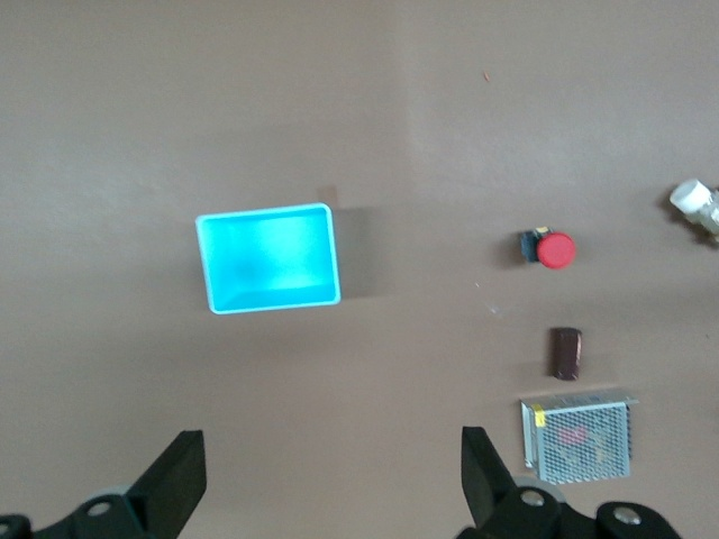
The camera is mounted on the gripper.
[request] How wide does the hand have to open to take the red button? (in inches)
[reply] 1.6
